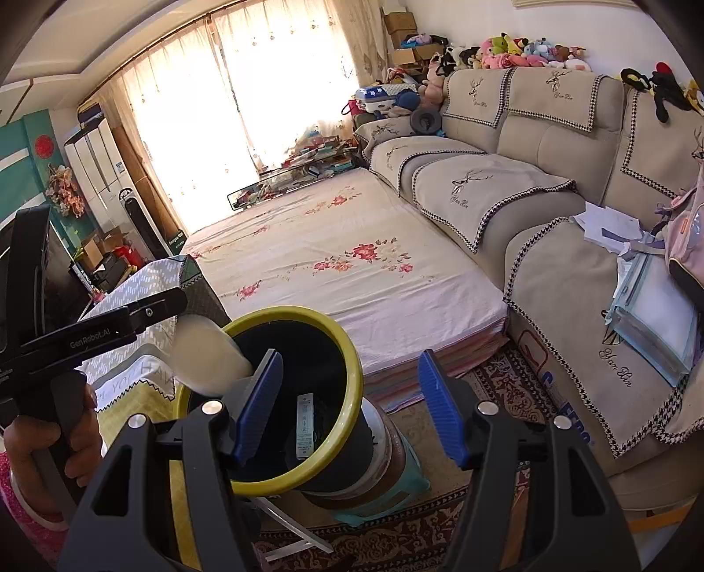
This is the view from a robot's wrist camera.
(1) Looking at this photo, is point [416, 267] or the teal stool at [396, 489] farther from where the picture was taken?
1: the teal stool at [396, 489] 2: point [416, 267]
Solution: 2
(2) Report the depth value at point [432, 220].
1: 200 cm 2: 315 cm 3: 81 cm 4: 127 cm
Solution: 4
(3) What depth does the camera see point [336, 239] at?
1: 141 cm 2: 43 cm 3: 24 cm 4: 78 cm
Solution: 1
